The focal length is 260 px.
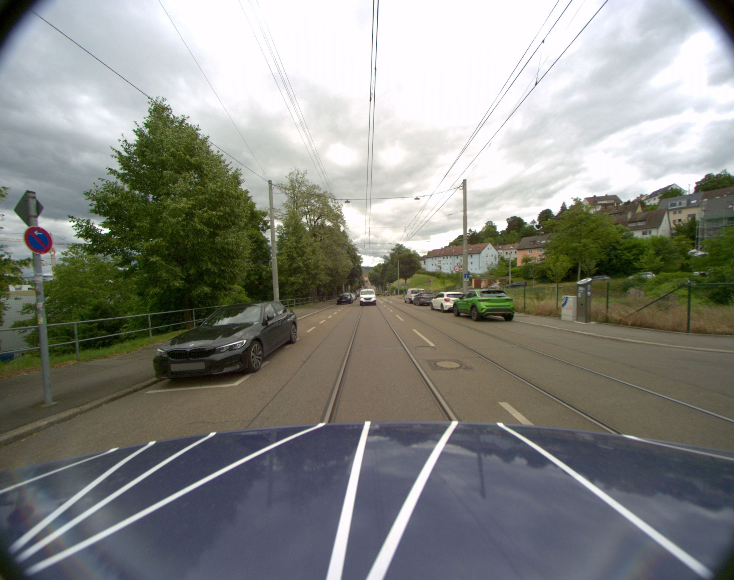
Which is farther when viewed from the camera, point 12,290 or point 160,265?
point 160,265

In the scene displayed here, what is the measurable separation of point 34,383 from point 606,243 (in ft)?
203

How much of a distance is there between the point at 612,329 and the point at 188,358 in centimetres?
1291

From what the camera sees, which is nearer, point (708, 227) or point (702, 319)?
point (702, 319)

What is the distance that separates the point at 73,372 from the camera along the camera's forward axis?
230 inches

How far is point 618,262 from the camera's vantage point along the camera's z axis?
52005 millimetres

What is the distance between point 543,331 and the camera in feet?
31.9

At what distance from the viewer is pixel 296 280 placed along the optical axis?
24401 mm

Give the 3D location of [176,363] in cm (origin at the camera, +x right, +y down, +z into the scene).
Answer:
(-343, 126, 459)

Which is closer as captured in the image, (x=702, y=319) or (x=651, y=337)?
(x=651, y=337)

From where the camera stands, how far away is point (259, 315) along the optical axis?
7148mm

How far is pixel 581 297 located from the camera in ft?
33.4

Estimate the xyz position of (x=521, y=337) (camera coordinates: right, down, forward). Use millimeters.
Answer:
(5220, 1522, 8809)

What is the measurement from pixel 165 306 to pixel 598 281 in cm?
6035

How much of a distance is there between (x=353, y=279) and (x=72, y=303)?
48836 mm

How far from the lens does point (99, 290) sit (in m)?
43.5

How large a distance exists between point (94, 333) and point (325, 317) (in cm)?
1579

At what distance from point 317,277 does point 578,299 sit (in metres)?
21.4

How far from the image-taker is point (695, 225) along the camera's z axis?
62.1 meters

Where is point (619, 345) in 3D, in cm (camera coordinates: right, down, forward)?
(685, 143, 705)

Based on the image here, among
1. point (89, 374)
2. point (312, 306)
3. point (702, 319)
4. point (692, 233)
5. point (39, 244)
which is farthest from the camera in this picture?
point (692, 233)

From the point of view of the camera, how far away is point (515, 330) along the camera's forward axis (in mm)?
10106

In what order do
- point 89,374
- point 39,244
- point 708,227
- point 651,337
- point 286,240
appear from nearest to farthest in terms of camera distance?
point 39,244, point 89,374, point 651,337, point 286,240, point 708,227
